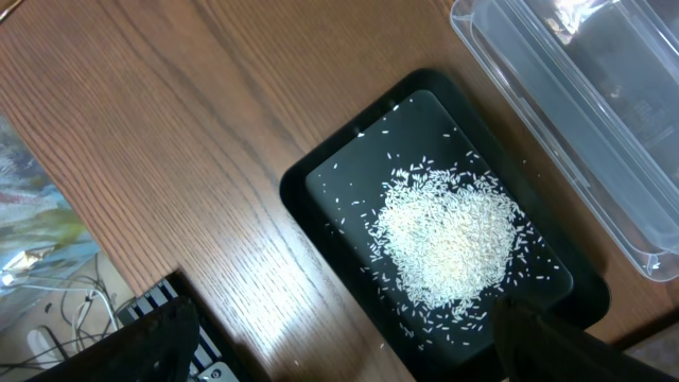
Prompt: Euclidean distance, fingertips → the black tray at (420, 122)? In mm, please. Leave out the unit.
Response: 279

